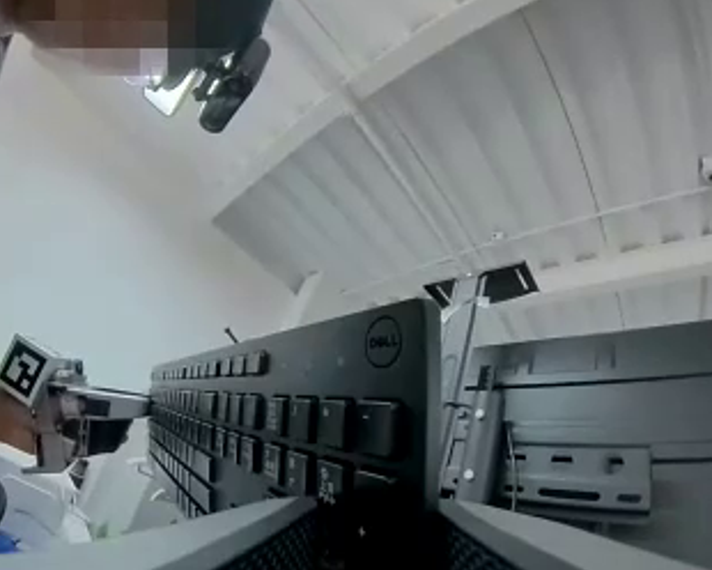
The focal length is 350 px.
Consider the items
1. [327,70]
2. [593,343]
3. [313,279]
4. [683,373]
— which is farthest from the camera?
[313,279]

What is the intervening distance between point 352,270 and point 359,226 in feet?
1.553

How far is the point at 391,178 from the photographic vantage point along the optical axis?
6.590 ft

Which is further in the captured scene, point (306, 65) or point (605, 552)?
point (306, 65)

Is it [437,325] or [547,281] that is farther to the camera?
[547,281]

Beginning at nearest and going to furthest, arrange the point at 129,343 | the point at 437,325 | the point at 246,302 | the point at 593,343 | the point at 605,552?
the point at 605,552, the point at 437,325, the point at 593,343, the point at 129,343, the point at 246,302

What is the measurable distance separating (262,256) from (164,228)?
0.784 meters

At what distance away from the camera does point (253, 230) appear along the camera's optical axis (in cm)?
274.1

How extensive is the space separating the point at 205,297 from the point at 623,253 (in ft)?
8.779

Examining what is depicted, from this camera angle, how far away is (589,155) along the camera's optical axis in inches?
57.28

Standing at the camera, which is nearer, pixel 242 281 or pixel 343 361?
pixel 343 361

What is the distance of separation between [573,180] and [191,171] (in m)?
2.449

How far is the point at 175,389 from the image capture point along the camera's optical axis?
259 mm

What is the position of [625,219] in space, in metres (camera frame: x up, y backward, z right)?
(0.408, -1.591, 1.447)

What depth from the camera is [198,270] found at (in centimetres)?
234.4

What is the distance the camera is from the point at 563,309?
7.327ft

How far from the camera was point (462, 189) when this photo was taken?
6.181 feet

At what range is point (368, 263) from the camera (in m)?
2.637

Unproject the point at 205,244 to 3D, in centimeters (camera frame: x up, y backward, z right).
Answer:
(30.6, -243.3, -107.5)

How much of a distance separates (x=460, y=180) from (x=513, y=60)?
675mm

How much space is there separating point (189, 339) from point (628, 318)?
302.2 centimetres

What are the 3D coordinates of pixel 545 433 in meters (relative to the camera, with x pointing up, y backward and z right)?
(-0.205, -0.420, 0.271)

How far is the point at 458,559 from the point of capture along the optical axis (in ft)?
0.238
